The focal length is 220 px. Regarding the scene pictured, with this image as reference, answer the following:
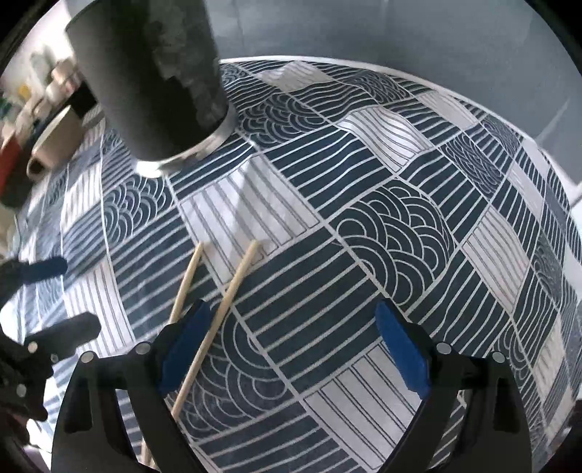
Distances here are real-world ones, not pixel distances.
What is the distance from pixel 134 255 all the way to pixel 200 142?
104 millimetres

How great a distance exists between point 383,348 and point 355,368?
19 millimetres

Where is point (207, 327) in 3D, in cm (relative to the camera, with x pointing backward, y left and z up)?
(-10.4, 4.3, -4.4)

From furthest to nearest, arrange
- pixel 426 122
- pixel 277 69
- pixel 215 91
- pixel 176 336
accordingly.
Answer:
1. pixel 277 69
2. pixel 426 122
3. pixel 215 91
4. pixel 176 336

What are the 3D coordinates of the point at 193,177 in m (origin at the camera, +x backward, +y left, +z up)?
(-0.159, 0.076, 0.051)

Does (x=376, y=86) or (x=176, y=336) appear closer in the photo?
(x=176, y=336)

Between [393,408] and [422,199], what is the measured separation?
141 mm

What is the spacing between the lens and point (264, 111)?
189 millimetres

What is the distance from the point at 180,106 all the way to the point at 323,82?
176 mm

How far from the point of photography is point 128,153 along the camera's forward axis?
18.3cm

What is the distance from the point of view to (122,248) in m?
0.137

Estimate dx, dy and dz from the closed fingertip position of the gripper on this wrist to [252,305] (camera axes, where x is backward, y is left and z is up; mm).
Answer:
(10, 22, 2)

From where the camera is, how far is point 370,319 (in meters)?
0.113

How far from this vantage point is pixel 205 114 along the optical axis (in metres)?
0.145

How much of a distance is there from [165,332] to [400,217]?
0.150 metres

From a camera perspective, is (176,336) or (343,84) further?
(343,84)

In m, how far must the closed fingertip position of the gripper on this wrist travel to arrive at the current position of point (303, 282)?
0.016

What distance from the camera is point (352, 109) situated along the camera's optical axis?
7.39 inches

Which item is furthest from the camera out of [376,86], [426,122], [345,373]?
[376,86]

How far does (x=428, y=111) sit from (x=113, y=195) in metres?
0.349

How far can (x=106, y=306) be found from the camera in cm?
11.9

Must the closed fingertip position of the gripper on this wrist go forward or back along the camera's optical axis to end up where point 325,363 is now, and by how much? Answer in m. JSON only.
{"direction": "back", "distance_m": 0.024}

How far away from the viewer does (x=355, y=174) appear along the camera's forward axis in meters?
0.153

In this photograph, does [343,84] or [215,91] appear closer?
[215,91]

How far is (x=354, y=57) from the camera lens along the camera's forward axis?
227 millimetres

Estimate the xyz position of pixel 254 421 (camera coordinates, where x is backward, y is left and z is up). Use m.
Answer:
(-0.092, 0.019, -0.097)

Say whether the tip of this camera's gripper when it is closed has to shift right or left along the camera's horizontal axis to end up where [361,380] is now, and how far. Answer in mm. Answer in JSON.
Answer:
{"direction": "right", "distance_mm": 37}
